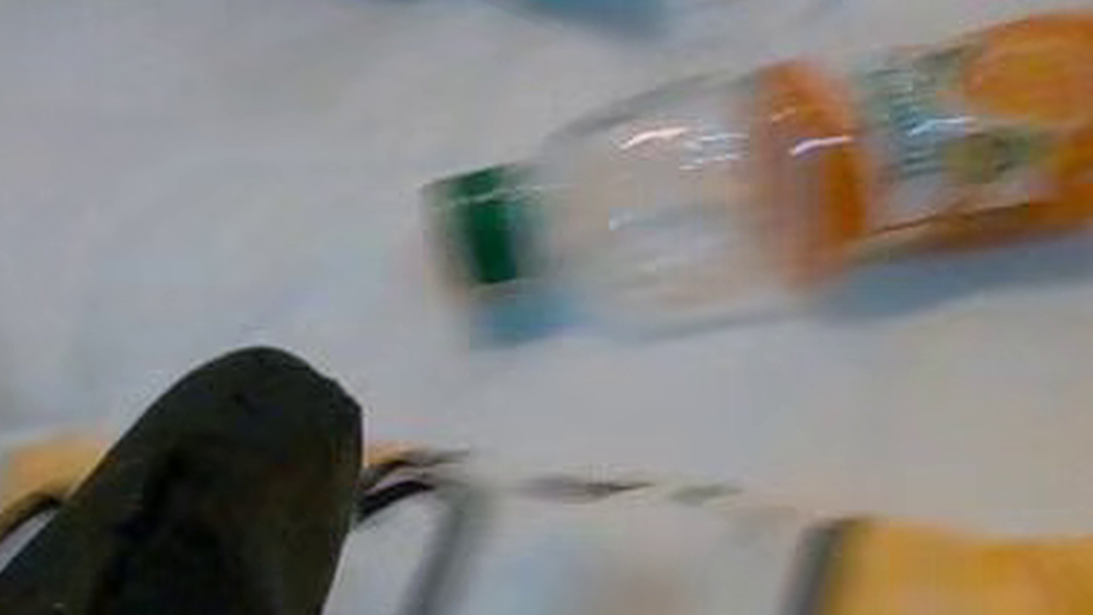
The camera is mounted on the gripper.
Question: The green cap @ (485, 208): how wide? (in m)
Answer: 0.023 metres.

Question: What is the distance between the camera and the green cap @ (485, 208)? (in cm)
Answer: 28.0 centimetres.

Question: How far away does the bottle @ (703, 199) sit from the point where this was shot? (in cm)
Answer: 30.5 centimetres.

